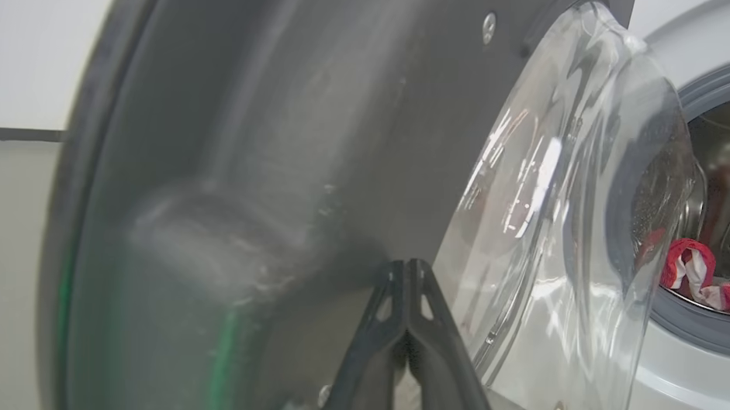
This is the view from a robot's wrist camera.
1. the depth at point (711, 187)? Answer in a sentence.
I'd say 638 mm.
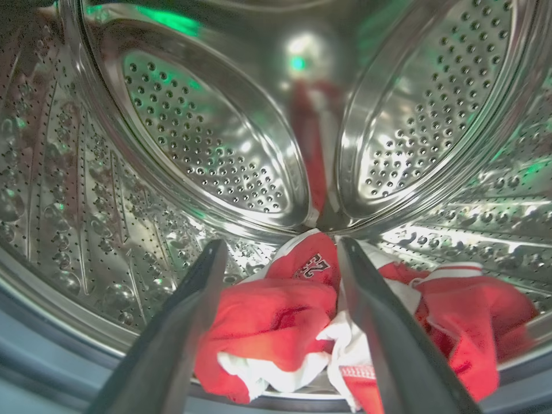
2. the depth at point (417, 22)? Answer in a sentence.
I'd say 285 mm.
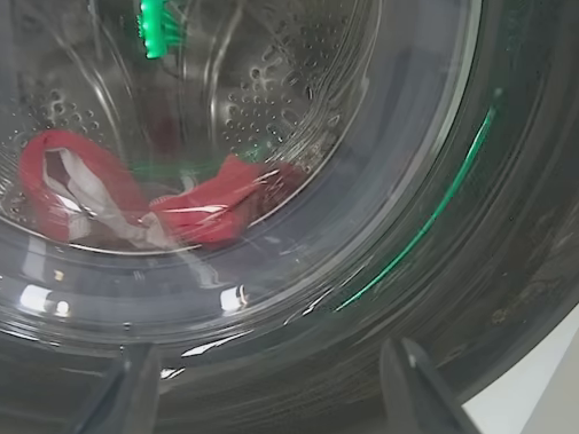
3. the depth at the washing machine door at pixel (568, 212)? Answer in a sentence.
I'd say 270 mm.
